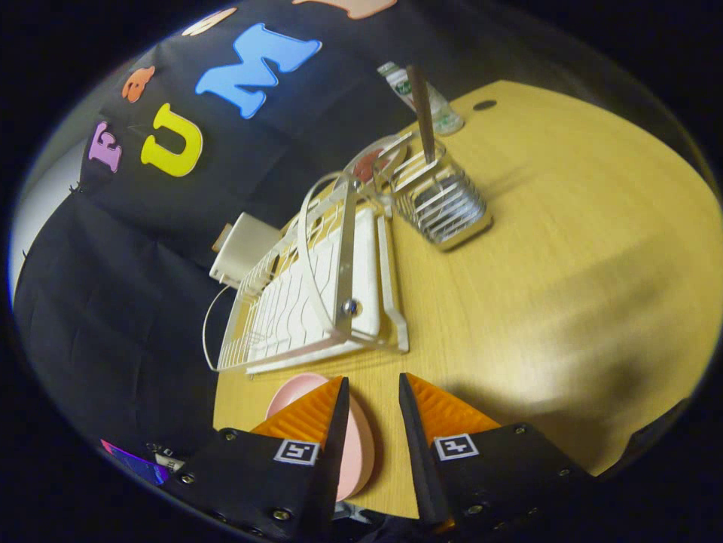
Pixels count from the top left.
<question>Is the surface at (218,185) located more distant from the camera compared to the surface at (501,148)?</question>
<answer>Yep</answer>
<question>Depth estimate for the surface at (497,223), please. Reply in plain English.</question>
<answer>About 20.0cm from the camera.</answer>
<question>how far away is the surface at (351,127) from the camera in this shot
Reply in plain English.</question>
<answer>Approximately 53.4cm.</answer>
